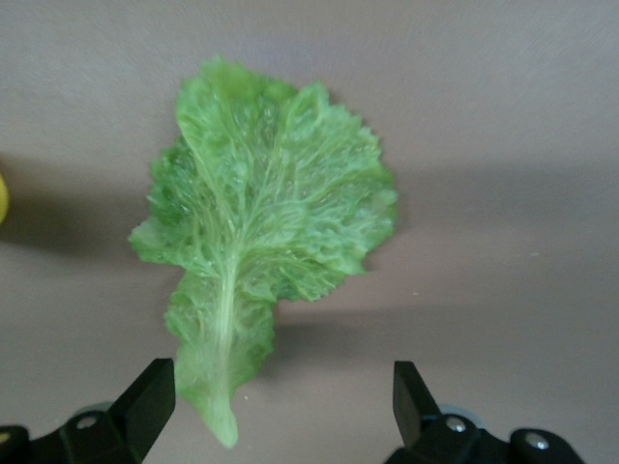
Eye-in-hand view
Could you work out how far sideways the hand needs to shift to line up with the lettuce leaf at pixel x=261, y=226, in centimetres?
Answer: 1.2cm to the left
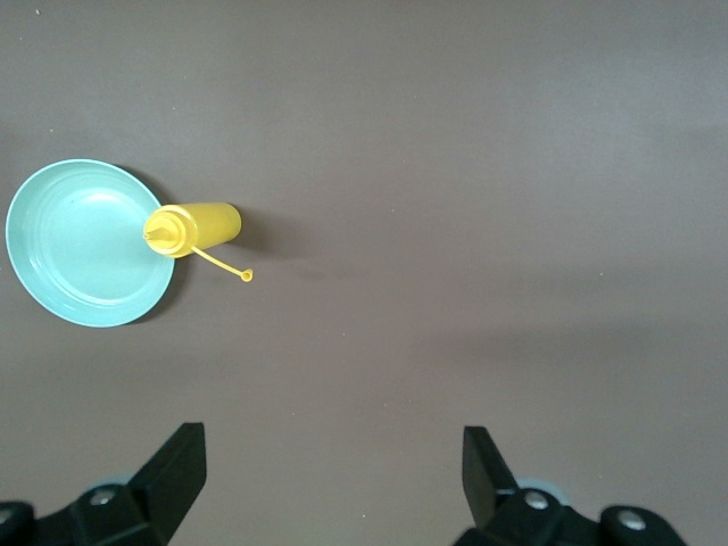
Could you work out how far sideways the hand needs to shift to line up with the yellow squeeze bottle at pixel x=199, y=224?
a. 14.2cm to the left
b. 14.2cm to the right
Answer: a
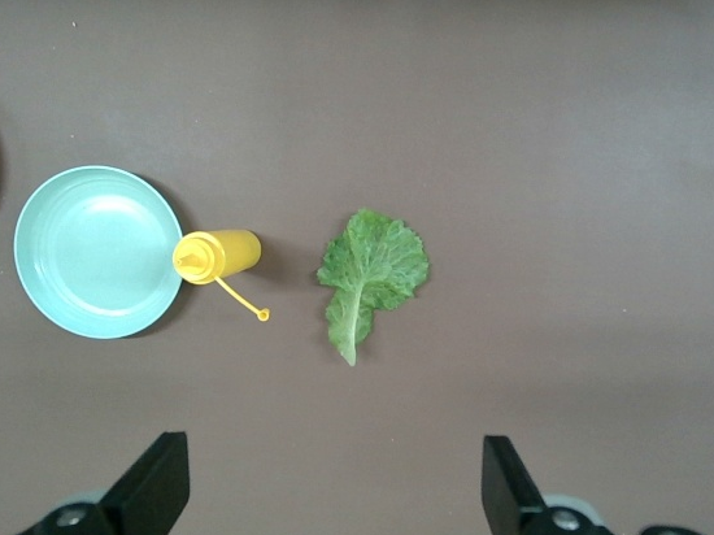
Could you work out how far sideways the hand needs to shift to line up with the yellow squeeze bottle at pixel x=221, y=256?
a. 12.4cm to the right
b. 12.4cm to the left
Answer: b
